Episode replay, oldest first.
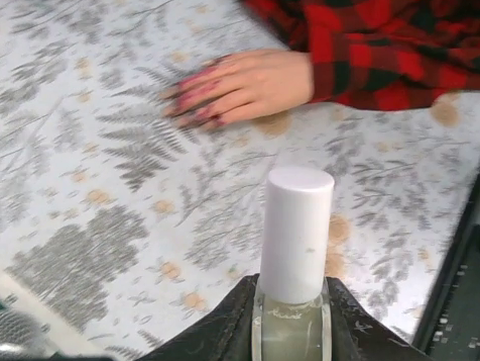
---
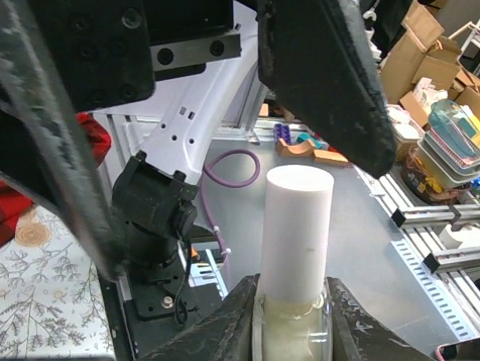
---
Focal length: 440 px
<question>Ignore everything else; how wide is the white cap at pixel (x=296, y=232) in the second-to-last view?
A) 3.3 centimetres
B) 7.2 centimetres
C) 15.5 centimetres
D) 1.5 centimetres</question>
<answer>D) 1.5 centimetres</answer>
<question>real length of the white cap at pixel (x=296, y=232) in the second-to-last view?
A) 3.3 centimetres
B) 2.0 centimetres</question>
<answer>A) 3.3 centimetres</answer>
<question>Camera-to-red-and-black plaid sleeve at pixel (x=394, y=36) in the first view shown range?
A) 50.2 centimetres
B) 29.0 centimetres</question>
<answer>A) 50.2 centimetres</answer>
